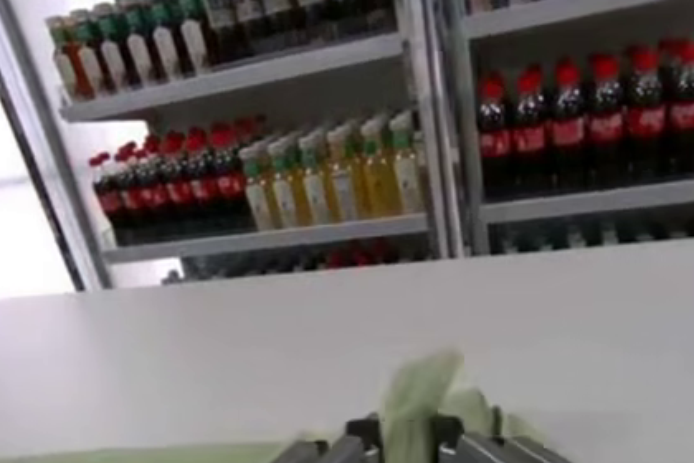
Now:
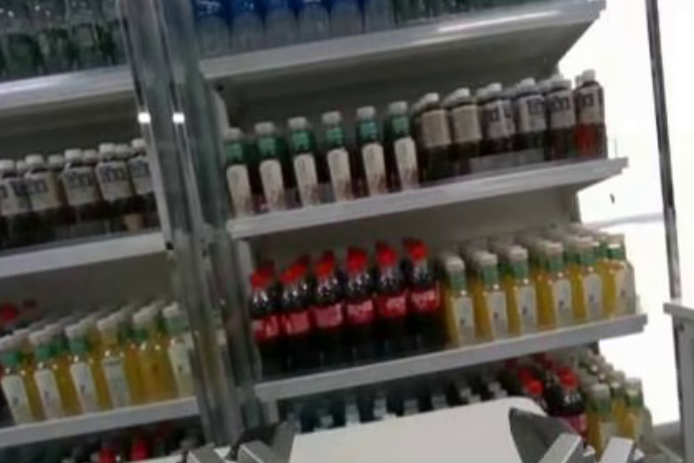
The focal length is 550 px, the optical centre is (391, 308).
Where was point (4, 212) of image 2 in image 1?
[241, 18]
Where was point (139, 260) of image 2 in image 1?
[358, 72]
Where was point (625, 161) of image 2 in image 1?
out of view
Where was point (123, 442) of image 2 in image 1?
[347, 252]
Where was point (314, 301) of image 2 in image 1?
[553, 114]
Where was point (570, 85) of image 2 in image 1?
out of view
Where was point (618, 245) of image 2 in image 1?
out of view
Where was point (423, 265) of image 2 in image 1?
out of view
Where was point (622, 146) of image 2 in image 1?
out of view
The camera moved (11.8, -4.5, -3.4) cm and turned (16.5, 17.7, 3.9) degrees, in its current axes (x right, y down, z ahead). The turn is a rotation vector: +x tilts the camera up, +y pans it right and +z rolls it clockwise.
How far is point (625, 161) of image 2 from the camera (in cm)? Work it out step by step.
Same point in image 1: out of view, so can't triangulate
Depth by eye ≈ 121.9 cm
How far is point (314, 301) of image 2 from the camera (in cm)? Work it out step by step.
Same point in image 1: (553, 114)
Lens distortion: small
Corrected for the turn = (553, 114) rotated by (-16.5, -17.7, -3.9) degrees = (367, 281)
Shift in x = 367 - 314 = 53 px
Pixels from centre = 367 - 391 = -24 px
Depth = (focal length × move right - pixels from centre × move ahead) / shift = (550 × 11.8 - (-24) × (-3.4)) / 53 = (6490 - 81.6) / 53 = 6408.4 / 53 = 120.9 cm
